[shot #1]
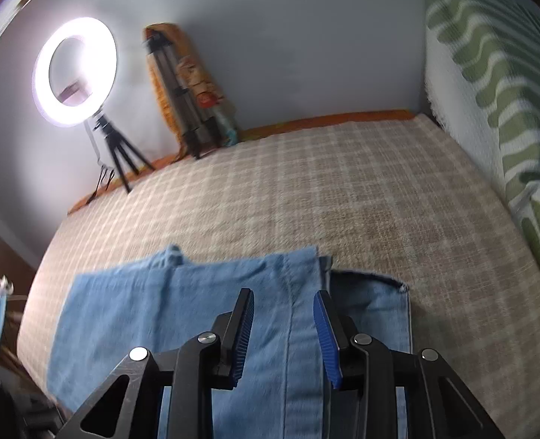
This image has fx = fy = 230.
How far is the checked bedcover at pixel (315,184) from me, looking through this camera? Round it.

13 inches

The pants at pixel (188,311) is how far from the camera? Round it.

8 inches

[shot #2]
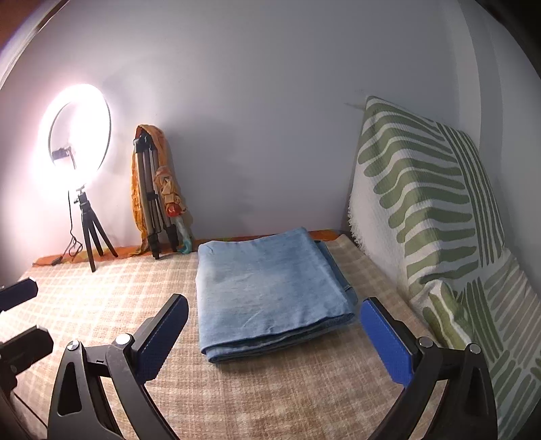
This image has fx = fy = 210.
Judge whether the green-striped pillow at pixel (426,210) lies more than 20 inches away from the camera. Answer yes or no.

no

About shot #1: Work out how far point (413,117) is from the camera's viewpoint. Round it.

16 inches

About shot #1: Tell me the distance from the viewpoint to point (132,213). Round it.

17 inches

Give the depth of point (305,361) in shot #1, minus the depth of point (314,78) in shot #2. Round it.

-11 inches

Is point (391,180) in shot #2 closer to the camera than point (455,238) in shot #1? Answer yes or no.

no

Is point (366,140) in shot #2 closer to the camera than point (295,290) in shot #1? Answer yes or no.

no

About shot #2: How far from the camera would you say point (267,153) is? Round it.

19 inches

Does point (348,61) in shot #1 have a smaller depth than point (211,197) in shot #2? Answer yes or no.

yes

